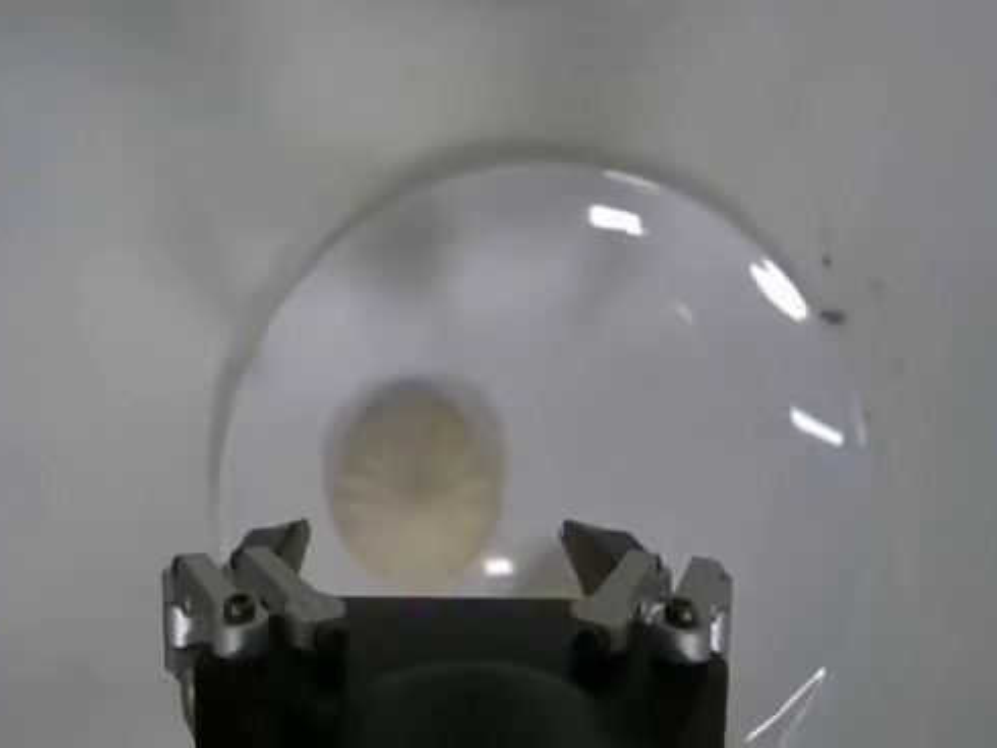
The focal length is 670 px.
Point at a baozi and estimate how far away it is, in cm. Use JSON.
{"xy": [416, 476], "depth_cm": 31.9}
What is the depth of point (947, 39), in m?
0.35
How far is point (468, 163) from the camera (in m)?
0.33
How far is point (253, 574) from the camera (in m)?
0.17
